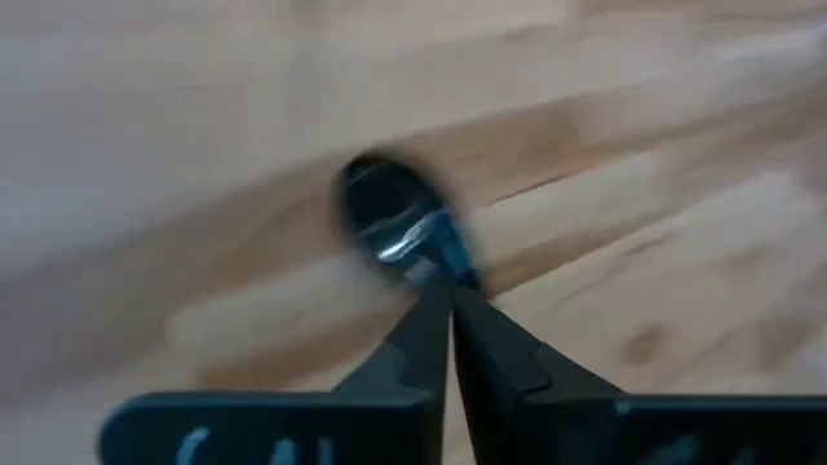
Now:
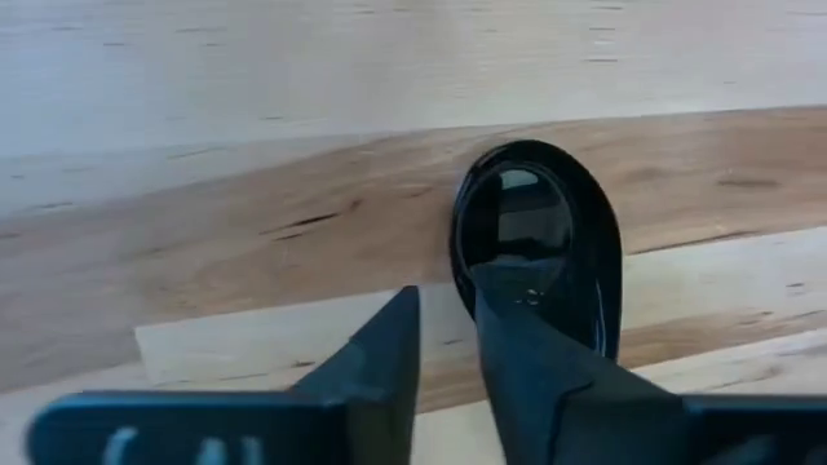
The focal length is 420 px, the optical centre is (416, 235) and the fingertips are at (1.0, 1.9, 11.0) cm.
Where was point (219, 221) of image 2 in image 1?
[206, 235]
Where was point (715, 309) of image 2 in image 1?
[553, 234]
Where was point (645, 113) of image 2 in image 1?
[452, 120]
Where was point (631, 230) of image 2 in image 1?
[478, 190]
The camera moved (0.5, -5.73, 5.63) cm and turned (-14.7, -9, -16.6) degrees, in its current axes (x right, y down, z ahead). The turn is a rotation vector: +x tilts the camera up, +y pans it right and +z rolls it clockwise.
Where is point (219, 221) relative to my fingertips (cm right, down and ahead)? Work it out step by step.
Match in image 1: (206, 235)
Lens distortion: small
Without the rotation = (206, 235) rotated by (14.7, 9, 16.6) degrees = (298, 79)
Shift in y = 79 - 221 = -142 px
Pixels from centre = 79 - 235 = -156 px
Depth = (focal length × move down - pixels from centre × move ahead) / shift = (420 × (-5.73) - (-156) × 5.63) / (-142) = (-2406.6 - (-878.28)) / (-142) = -1528.32 / (-142) = 10.8 cm
Right of the camera = (x - centre x) × depth / focal length = (219 - 416) × 10.8 / 420 = -5.1 cm
Down from the camera = (y - centre y) × depth / focal length = (221 - 235) × 10.8 / 420 = -0.4 cm
Offset = (right, down, depth) - fingertips = (-5.1, -0.4, 10.8) - (1.0, 1.9, 11.0) = (-6.1, -2.3, -0.2) cm
Is that point where the fingertips would close? no
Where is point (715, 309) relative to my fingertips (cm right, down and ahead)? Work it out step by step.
Match in image 1: (553, 234)
Lens distortion: small
Without the rotation = (553, 234) rotated by (14.7, 9, 16.6) degrees = (644, 175)
Shift in y = 175 - 309 = -134 px
Pixels from centre = 175 - 235 = -60 px
Depth = (focal length × move down - pixels from centre × move ahead) / shift = (420 × (-5.73) - (-60) × 5.63) / (-134) = (-2406.6 - (-337.8)) / (-134) = -2068.8 / (-134) = 15.4 cm
Right of the camera = (x - centre x) × depth / focal length = (715 - 416) × 15.4 / 420 = 11.0 cm
Down from the camera = (y - centre y) × depth / focal length = (309 - 235) × 15.4 / 420 = 2.7 cm
Offset = (right, down, depth) - fingertips = (11.0, 2.7, 15.4) - (1.0, 1.9, 11.0) = (10.0, 0.8, 4.4) cm
Is that point where the fingertips would close? no
